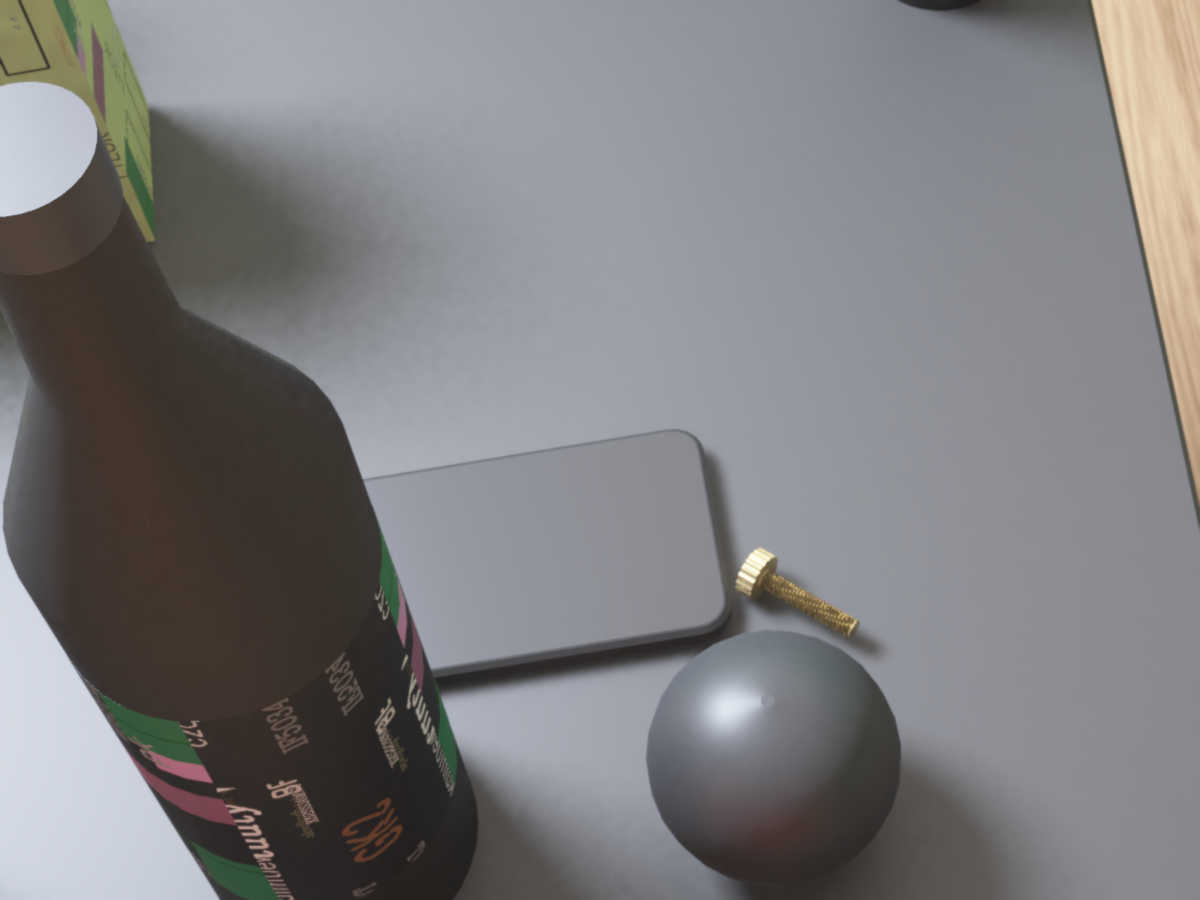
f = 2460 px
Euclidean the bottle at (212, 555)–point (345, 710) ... 7.5 centimeters
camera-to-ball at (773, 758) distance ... 61.2 centimeters
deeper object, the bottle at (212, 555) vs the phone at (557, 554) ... The phone
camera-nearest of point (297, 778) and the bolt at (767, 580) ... Point (297, 778)
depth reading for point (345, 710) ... 55.7 centimeters
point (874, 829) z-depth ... 63.1 centimeters
